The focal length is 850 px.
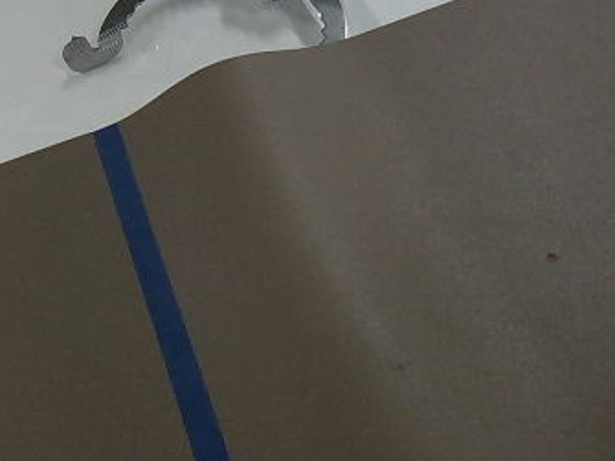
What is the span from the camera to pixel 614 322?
262 millimetres

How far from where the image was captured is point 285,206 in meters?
0.296

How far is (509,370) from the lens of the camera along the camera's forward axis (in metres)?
0.257

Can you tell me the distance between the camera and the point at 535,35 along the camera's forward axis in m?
0.328

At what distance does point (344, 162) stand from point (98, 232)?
90 mm

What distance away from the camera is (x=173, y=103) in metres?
0.324

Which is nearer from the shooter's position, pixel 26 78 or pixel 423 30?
pixel 423 30

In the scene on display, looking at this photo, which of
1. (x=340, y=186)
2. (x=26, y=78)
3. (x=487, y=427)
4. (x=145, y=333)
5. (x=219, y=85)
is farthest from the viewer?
(x=26, y=78)

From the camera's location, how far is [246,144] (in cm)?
31.1

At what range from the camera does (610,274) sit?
27.1 centimetres

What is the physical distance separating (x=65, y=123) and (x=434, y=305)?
272 mm

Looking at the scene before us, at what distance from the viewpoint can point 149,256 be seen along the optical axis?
290mm

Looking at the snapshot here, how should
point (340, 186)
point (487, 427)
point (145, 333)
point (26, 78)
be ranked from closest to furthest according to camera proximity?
point (487, 427) < point (145, 333) < point (340, 186) < point (26, 78)

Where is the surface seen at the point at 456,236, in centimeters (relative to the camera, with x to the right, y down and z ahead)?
(4.8, 0.2, 28.4)

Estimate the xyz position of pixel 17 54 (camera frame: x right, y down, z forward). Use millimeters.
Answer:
(-170, -103, 495)

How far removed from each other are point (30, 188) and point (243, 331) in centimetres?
10.4

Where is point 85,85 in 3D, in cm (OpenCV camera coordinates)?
(-12.5, -8.2, 47.8)

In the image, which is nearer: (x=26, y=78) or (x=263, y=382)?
(x=263, y=382)

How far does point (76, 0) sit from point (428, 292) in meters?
0.339

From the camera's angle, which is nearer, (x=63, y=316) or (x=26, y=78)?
(x=63, y=316)

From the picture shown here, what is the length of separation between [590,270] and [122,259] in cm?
15.2

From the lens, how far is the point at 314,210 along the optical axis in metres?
0.294

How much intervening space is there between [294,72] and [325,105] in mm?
20
